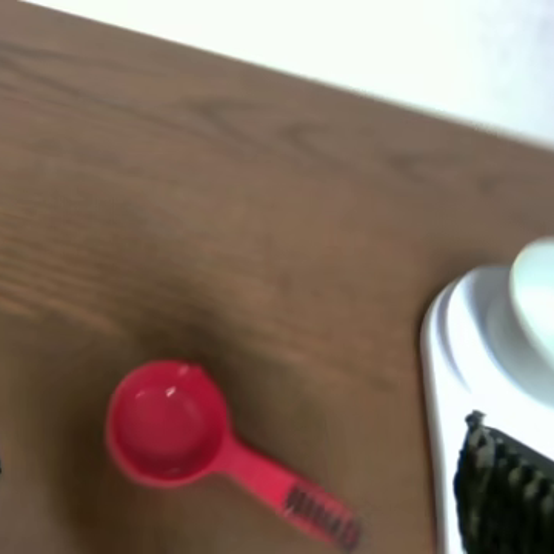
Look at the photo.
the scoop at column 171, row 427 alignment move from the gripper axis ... left 3 centimetres, then down 13 centimetres
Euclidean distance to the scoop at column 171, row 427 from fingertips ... 20 centimetres
